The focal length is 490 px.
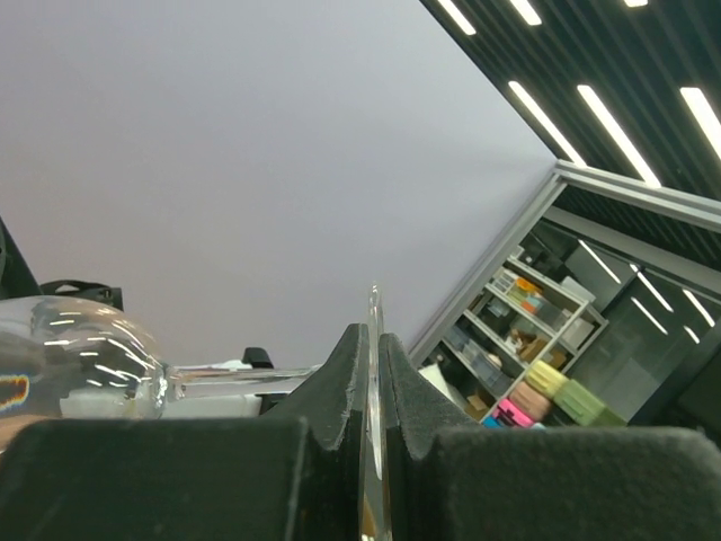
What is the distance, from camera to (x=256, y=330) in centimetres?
86.1

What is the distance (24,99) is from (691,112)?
2827mm

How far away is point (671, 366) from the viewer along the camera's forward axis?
3.836 meters

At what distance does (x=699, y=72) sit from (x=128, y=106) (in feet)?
8.140

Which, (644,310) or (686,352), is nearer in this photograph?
(686,352)

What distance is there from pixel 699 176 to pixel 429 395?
11.616ft

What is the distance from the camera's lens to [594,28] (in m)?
2.421

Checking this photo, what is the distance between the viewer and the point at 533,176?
2.982ft

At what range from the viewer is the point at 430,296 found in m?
0.943

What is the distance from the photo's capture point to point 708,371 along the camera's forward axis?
373.6 cm

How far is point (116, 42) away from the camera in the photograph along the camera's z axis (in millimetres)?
641

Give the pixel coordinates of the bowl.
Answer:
(35, 361)

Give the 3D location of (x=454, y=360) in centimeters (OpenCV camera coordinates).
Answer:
(94.1, 89.5, 482.9)

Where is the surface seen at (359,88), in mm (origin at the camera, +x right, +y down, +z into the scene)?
(-1, -281, 754)

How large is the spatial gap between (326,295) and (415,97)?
1.210 feet

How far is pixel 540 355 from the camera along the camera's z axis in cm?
416.0

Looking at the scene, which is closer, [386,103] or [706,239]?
[386,103]

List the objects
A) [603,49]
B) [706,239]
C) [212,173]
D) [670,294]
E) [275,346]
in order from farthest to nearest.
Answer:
[670,294] → [706,239] → [603,49] → [275,346] → [212,173]
